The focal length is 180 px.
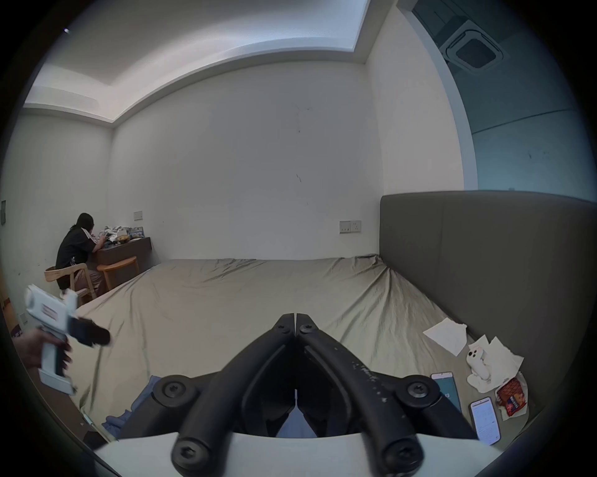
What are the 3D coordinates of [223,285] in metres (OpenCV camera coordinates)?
(-0.450, 0.276, 0.970)

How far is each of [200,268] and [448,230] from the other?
1.56 meters

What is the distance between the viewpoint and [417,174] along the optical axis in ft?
2.64

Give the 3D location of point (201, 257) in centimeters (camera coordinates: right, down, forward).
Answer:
(-89.2, 17.1, 146.0)

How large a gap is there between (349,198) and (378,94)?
37.24 inches

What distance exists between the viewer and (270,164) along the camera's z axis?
1287mm

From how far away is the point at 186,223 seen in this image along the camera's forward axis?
4.607 feet

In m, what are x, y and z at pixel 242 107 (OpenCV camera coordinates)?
(-0.479, -1.131, 1.192)

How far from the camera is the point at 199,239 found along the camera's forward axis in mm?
1427

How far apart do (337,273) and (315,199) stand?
579 mm

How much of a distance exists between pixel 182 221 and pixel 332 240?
4.436 feet

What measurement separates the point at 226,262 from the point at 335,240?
912mm

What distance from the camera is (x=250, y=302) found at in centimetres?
78.6

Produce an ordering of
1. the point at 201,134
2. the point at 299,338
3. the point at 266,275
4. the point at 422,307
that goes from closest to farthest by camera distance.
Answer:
1. the point at 299,338
2. the point at 422,307
3. the point at 266,275
4. the point at 201,134

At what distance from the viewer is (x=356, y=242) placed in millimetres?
1373

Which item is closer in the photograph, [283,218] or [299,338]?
[299,338]

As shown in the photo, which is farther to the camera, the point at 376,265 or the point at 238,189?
the point at 238,189

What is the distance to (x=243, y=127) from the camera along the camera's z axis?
122.9cm

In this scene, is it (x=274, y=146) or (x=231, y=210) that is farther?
(x=231, y=210)

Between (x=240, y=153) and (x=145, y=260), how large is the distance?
150.6cm

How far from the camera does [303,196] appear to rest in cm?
132.4

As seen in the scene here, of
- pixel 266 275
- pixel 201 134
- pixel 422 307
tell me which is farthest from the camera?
pixel 201 134

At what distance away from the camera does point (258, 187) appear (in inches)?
52.10
